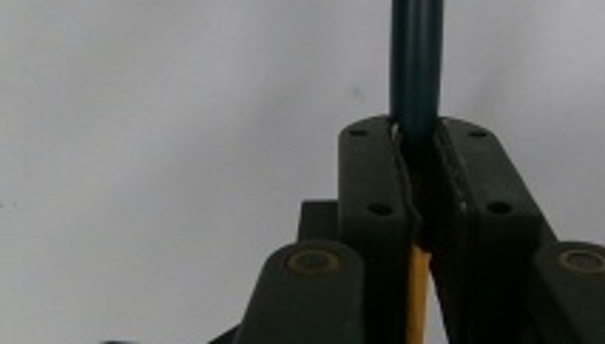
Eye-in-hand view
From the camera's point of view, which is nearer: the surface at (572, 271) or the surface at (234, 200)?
It's the surface at (572, 271).
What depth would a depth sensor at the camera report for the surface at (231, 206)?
Somewhere near 14.8 cm.
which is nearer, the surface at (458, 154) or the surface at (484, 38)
the surface at (458, 154)
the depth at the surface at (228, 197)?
Estimated at 14.7 cm.
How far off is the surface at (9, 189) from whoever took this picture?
Roughly 15.5 cm from the viewpoint.
